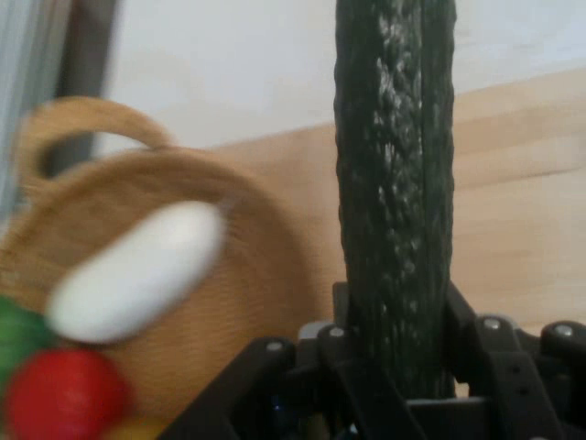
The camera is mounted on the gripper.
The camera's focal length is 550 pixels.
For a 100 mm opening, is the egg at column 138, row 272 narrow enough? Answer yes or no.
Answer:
yes
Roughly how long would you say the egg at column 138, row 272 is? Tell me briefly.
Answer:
around 133 mm
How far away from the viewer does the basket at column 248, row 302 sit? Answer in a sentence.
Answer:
The camera is 395 mm from the basket at column 248, row 302.
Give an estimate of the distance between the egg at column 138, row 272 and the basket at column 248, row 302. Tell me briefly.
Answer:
Straight line: 79 mm.
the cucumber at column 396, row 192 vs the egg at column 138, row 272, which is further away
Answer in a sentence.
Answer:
The egg sits farther back.
